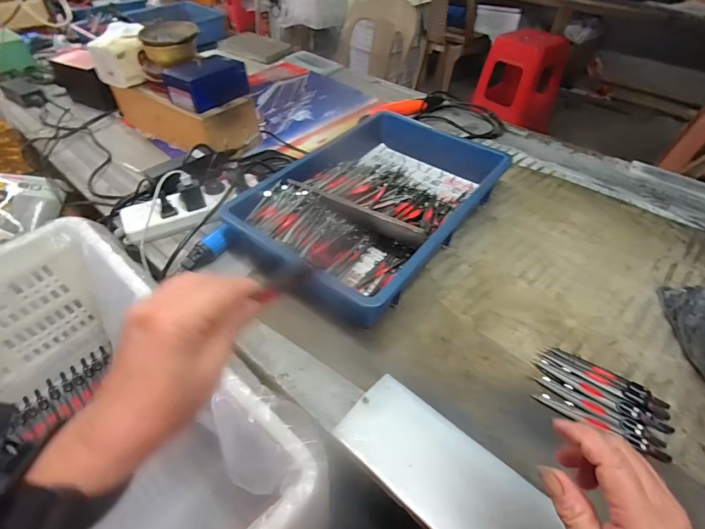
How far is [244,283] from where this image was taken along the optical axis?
0.228m

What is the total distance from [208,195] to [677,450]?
726 mm

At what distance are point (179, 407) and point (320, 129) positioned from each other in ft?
2.558

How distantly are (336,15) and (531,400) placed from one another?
106.81 inches

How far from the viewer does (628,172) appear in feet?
2.424

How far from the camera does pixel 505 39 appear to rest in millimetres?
1889

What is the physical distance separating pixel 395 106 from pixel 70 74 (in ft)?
2.597

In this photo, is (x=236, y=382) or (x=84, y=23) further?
(x=84, y=23)

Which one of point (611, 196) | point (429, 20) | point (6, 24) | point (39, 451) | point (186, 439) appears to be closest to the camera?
point (39, 451)

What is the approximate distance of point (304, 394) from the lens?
0.420m

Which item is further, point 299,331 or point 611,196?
point 611,196

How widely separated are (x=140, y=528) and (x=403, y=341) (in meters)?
0.394

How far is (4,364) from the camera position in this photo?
0.510m

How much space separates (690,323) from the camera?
0.456 m

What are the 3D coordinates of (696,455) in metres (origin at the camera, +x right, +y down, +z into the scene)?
(0.361, 0.200, 0.380)

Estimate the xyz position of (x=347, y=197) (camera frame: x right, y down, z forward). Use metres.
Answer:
(-0.008, -0.105, 0.566)

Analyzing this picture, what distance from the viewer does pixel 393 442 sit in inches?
15.08

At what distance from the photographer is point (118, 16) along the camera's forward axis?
119.5 centimetres

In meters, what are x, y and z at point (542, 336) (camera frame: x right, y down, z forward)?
(0.251, 0.095, 0.478)

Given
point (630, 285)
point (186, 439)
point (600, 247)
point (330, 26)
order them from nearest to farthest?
point (186, 439)
point (630, 285)
point (600, 247)
point (330, 26)

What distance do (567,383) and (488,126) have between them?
655mm

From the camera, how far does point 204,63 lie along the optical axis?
0.767 meters
